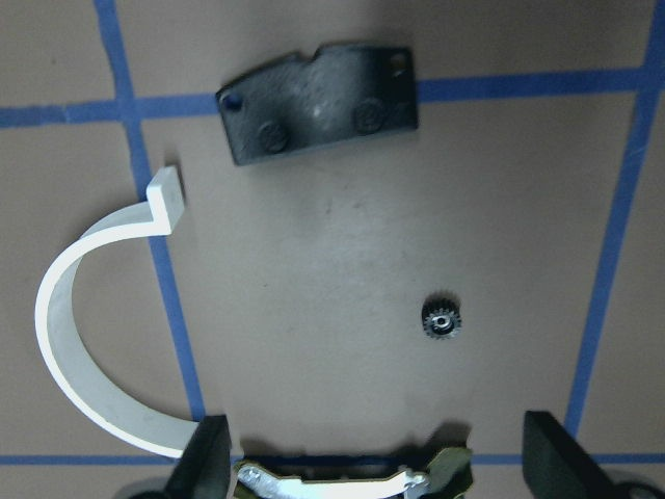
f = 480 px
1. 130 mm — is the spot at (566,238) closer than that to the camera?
no
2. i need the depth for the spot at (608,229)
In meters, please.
About 0.247 m from the camera.
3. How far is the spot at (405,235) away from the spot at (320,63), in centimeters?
Roughly 9.6 cm in a straight line.
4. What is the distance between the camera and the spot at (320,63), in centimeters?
I'd say 20.9 cm.
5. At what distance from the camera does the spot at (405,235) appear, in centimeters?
Roughly 25.4 cm.
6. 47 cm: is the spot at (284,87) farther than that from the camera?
no
